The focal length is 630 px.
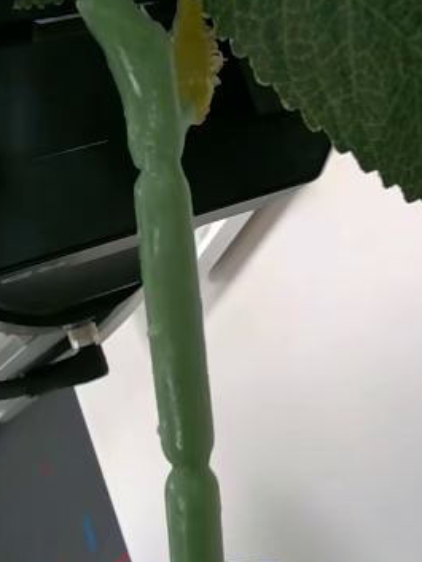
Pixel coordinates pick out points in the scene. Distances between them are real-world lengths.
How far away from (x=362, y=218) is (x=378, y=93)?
0.452m

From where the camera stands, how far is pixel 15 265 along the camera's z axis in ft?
0.386

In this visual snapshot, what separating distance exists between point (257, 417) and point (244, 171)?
1.334 feet

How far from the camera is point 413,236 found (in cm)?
47.0

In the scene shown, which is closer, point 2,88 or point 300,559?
point 2,88

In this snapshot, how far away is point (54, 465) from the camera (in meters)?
2.241

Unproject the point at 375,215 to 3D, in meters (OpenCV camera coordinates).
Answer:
(0.133, -0.053, 0.511)

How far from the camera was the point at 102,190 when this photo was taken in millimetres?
122

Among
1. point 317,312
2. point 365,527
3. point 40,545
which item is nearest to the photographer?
point 365,527

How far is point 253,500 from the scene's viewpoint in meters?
0.471

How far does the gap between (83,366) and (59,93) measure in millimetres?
101

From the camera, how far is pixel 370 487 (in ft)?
1.322

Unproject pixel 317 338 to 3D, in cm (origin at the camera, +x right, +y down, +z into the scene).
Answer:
(8.4, 4.5, 49.8)

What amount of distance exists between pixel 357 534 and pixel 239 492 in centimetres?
11.5

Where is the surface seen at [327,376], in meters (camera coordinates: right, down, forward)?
(0.087, 0.072, 0.472)

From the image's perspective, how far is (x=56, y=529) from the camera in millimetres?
2047

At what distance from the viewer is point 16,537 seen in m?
2.203

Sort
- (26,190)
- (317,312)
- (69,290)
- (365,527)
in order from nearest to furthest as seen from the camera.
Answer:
(26,190), (69,290), (365,527), (317,312)

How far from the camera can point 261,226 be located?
0.624 meters

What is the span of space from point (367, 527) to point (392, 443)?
5.5 cm

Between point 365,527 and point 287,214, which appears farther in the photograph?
point 287,214

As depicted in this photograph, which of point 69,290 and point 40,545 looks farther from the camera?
point 40,545

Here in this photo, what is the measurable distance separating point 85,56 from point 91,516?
1.993 metres
